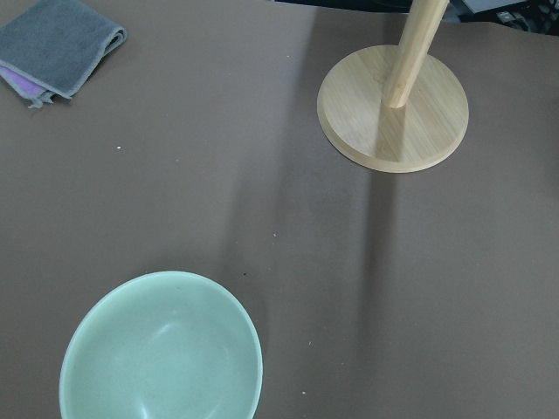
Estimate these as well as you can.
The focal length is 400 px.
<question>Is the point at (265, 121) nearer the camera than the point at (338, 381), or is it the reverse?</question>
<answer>The point at (338, 381) is closer to the camera.</answer>
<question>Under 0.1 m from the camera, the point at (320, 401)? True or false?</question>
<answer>False.</answer>
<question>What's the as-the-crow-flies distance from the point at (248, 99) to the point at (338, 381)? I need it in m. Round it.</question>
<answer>My estimate is 0.28 m.</answer>
